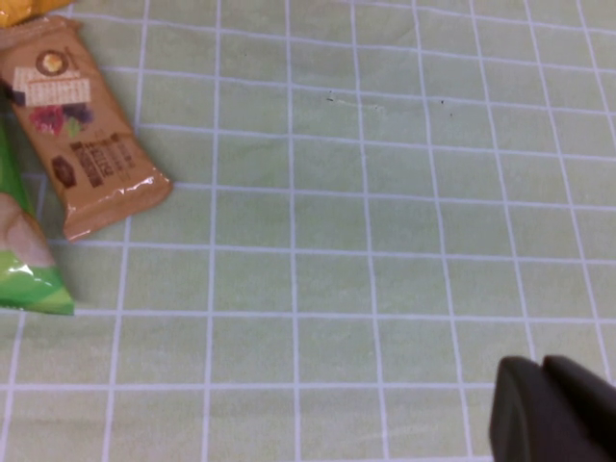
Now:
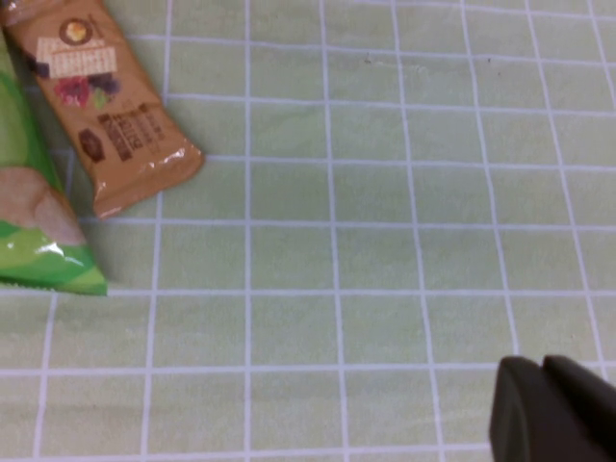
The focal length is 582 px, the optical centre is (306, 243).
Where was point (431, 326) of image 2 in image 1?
[382, 348]
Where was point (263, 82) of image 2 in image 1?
[230, 115]
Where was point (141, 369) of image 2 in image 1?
[104, 385]
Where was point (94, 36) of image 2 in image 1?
[70, 67]
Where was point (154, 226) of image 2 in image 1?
[122, 249]
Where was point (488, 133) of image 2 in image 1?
[439, 169]
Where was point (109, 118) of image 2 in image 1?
[81, 146]
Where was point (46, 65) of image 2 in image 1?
[22, 94]
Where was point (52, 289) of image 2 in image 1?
[21, 308]
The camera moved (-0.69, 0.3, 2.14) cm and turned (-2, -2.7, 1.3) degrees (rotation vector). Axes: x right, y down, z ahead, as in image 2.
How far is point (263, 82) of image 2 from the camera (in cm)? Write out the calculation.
In image 1: (230, 115)
Lens distortion: small
Corrected for the turn = (230, 115) rotated by (2, 2.7, -1.3) degrees = (254, 96)
Disparity in y = 96 − 82 = 14 px
Pixels from centre = 96 − 243 = -147 px
Depth = (focal length × move down − pixels from centre × move ahead) ÷ disparity = (582 × 0.3 − (-147) × 2.14) ÷ 14 = (174.6 − (-314.58)) ÷ 14 = 489.18 ÷ 14 = 34.9 cm
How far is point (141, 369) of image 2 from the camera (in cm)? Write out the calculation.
In image 1: (104, 385)
Lens distortion: small
Corrected for the turn = (104, 385) rotated by (2, 2.7, -1.3) degrees = (139, 366)
Disparity in y = 366 − 369 = -3 px, too small to triangulate
Depth ≈ 28.6 cm
